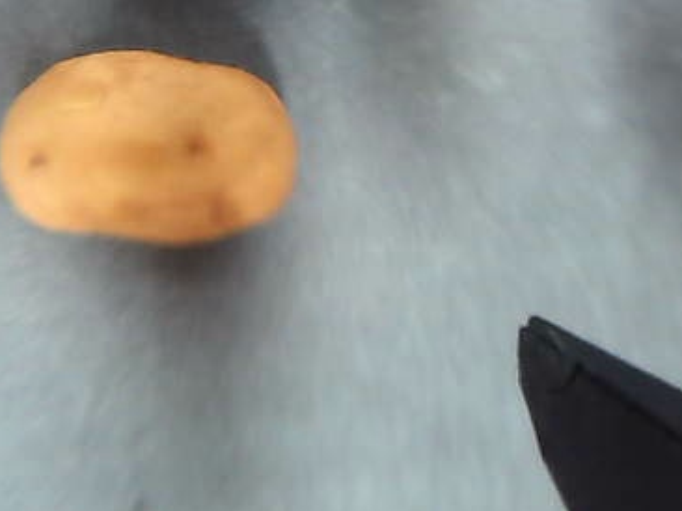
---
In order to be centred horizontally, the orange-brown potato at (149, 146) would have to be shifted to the right.
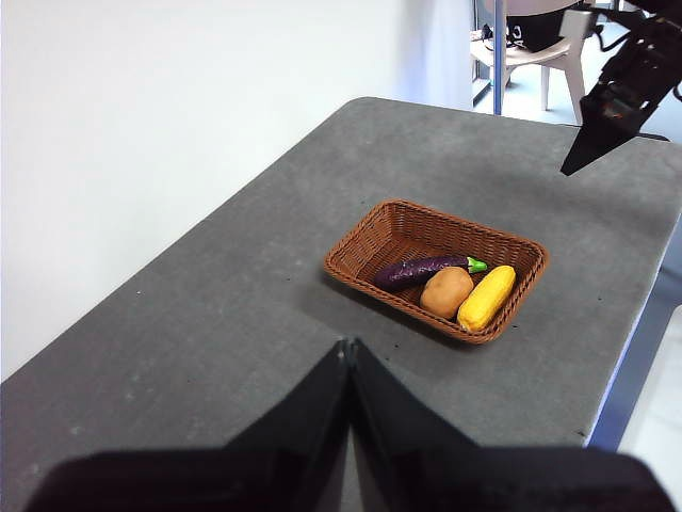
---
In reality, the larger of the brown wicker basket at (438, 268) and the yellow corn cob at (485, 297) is the brown wicker basket.
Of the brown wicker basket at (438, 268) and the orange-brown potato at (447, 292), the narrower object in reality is the orange-brown potato.
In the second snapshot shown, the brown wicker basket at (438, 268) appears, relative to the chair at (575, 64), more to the left.
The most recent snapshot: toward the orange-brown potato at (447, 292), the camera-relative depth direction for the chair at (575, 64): closer
